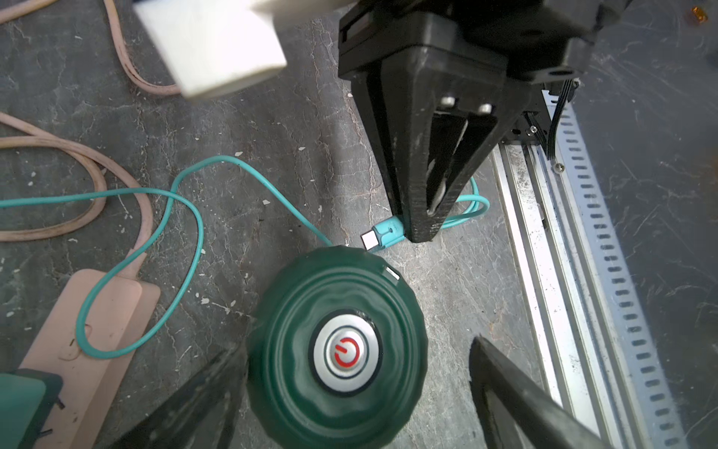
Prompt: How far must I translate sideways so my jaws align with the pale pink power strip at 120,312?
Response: 149 mm to the left

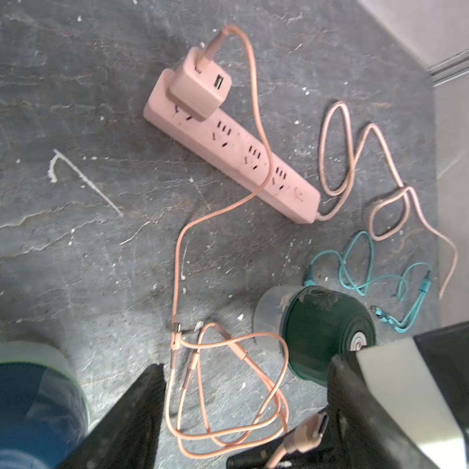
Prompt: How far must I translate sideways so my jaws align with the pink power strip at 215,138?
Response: 29 mm to the left

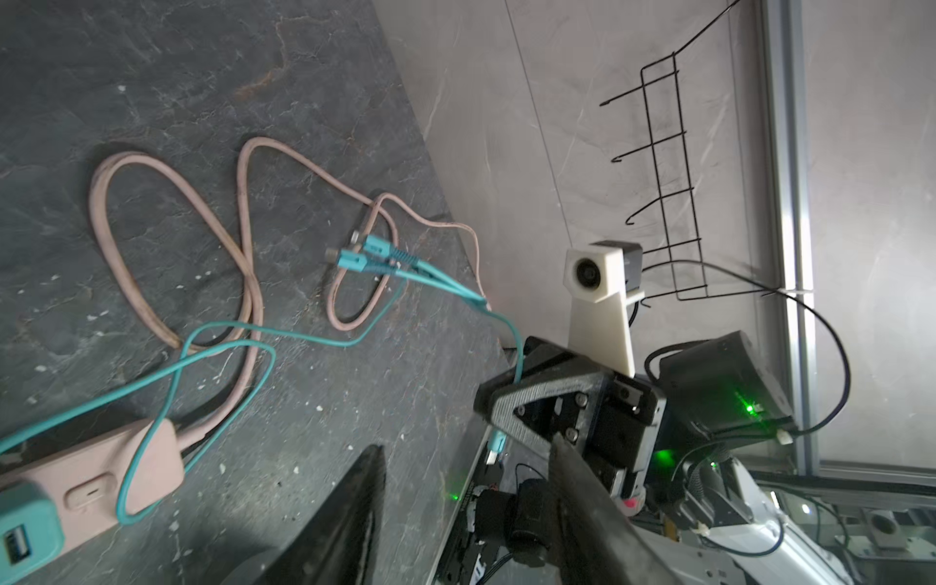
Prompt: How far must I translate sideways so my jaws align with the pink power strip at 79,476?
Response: 202 mm to the left

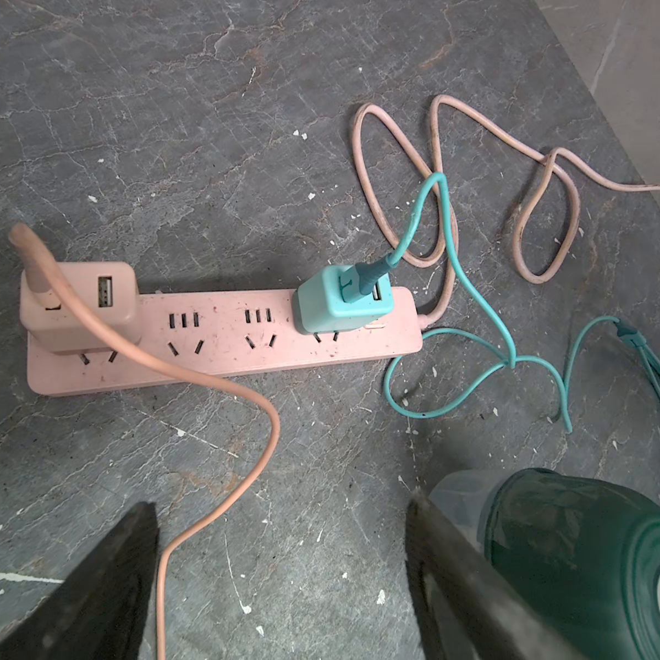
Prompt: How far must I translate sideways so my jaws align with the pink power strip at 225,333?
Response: 31 mm to the left

